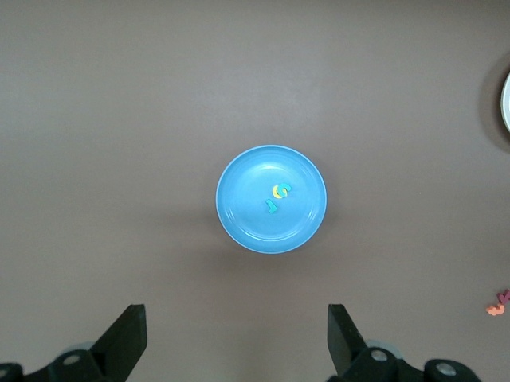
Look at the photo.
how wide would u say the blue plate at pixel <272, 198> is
Approx. 197mm.

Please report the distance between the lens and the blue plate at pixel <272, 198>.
Approx. 570mm.

